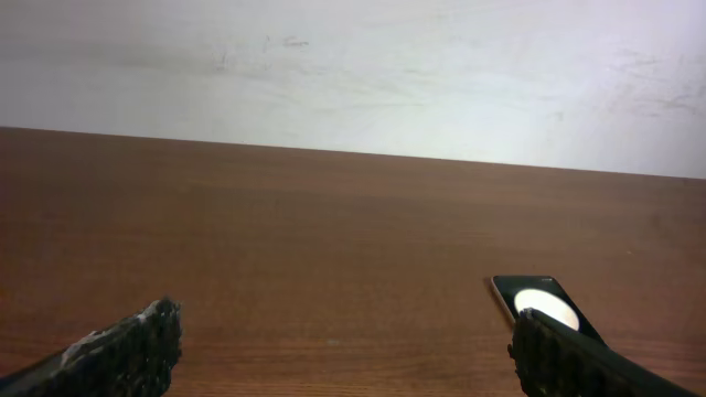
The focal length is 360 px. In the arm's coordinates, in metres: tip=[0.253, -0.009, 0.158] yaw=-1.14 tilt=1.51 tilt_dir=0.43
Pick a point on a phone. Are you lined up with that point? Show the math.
Phone: pixel (523, 291)
Spot straight below the gripper: below the image
Offset right in the image ≈ 0.183 m
Offset up in the image ≈ 0.199 m
Image right, in the arm's axes = (cos(yaw), sin(yaw)) = (cos(-1.14), sin(-1.14)) = (0.418, -0.909)
Image up, in the arm's axes = (-sin(yaw), cos(yaw)) = (0.909, 0.418)
Move = offset right × image right + offset up × image up = 0.183 × (0.418, -0.909) + 0.199 × (0.909, 0.418) = (0.257, -0.083) m
New position = tip + move = (0.253, -0.009) + (0.257, -0.083) = (0.510, -0.092) m
Distance to move = √(0.257² + (-0.083)²) = 0.270 m
Lined up (within 0.02 m)? 0.270 ≥ 0.02, so no
